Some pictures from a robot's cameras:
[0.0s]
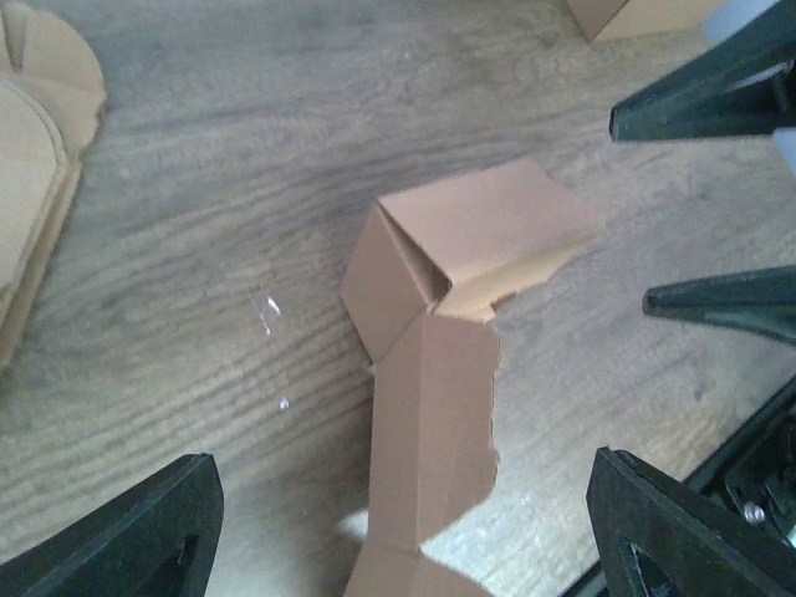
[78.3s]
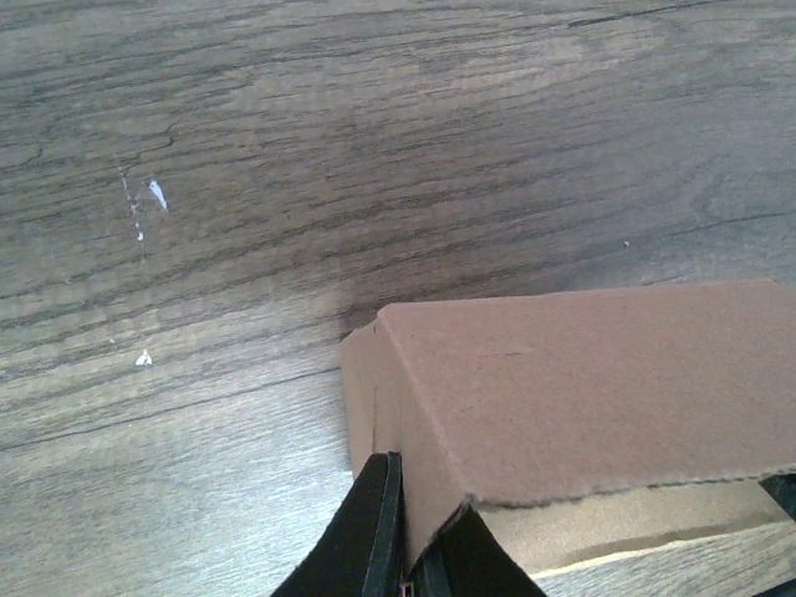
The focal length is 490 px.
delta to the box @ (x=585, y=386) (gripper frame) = right by 34 mm, up by 18 mm, forward by 6 mm
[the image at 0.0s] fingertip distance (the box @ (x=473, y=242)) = 140 mm
